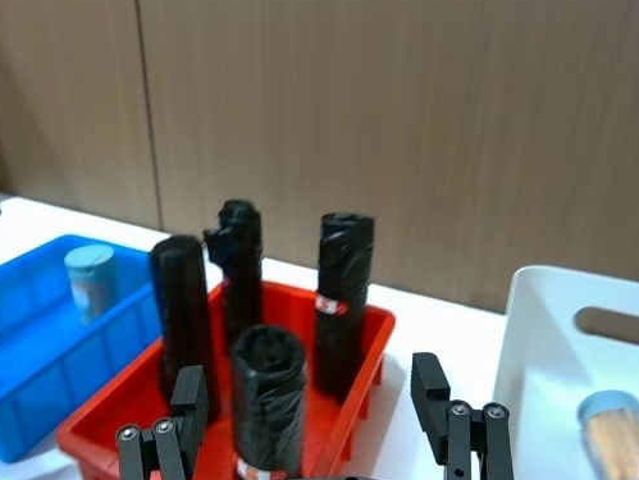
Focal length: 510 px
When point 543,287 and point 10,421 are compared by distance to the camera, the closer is point 10,421.
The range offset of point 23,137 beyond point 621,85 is 345 millimetres.
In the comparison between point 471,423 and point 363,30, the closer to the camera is point 471,423.
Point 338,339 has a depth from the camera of 443 millimetres.
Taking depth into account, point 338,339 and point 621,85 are 350 millimetres apart.
